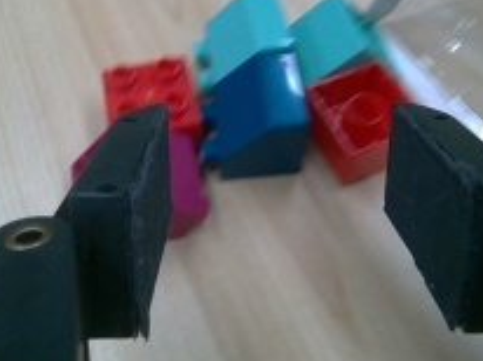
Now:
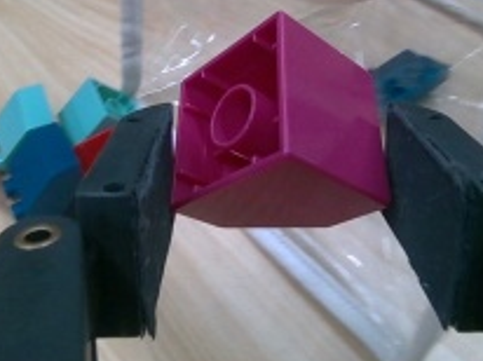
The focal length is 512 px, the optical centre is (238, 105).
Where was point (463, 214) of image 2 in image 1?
on the gripper
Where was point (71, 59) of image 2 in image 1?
out of view
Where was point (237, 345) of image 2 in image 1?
out of view
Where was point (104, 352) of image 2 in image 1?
out of view
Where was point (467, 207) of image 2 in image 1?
on the gripper
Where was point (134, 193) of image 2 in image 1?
on the gripper
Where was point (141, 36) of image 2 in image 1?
out of view
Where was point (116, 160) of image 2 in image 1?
on the gripper
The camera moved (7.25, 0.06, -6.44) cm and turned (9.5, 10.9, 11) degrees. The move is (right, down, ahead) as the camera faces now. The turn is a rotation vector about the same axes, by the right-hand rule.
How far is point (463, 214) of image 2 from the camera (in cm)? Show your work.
Match in image 1: it moves with the camera, so can't triangulate
Estimated depth ~ 7.1 cm
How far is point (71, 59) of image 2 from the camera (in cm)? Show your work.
Match in image 1: out of view, so can't triangulate
Estimated depth ~ 32.8 cm
